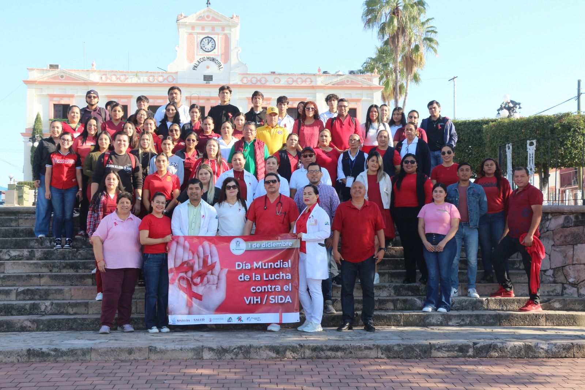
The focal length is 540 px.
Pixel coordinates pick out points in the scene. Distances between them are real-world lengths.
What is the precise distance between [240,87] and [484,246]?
33.3m

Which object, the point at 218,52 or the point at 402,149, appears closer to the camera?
the point at 402,149

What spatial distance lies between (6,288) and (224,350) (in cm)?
375

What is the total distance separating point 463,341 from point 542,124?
1875 cm

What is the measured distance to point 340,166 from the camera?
29.3ft

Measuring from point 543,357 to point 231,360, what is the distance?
11.6ft

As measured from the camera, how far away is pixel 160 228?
6898mm

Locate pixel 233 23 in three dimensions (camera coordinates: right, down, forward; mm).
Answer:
(-4445, -12921, 40812)

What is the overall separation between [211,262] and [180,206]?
830 millimetres

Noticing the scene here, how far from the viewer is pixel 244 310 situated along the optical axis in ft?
23.1

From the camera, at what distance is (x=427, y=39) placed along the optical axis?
35344 mm

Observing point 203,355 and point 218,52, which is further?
point 218,52

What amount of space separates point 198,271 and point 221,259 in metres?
0.33

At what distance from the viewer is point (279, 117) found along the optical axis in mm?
10398

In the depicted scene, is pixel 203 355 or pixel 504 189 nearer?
pixel 203 355

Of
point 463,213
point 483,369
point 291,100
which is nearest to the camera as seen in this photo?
point 483,369

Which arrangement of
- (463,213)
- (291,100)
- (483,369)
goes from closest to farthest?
(483,369) < (463,213) < (291,100)

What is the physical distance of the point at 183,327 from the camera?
278 inches

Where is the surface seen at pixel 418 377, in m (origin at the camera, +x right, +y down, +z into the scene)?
(1.25, 1.81, 5.39)

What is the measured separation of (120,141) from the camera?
7844mm

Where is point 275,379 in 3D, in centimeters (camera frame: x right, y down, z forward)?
(-17, 180, 530)

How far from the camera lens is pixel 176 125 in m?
9.18

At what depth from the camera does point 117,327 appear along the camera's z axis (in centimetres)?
702
